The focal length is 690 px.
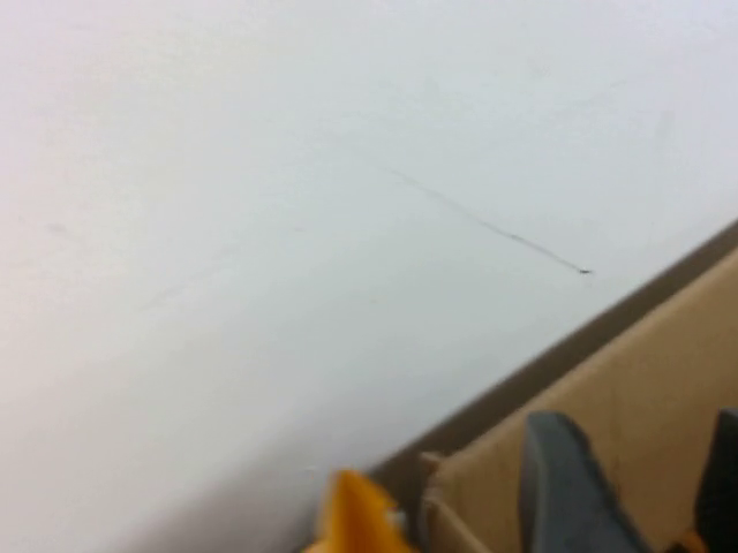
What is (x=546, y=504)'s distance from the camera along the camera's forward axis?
0.278ft

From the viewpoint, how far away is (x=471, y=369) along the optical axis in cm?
27.0

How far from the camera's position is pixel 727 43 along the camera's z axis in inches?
11.78

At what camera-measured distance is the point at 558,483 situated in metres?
0.088

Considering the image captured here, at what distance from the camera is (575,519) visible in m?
0.080
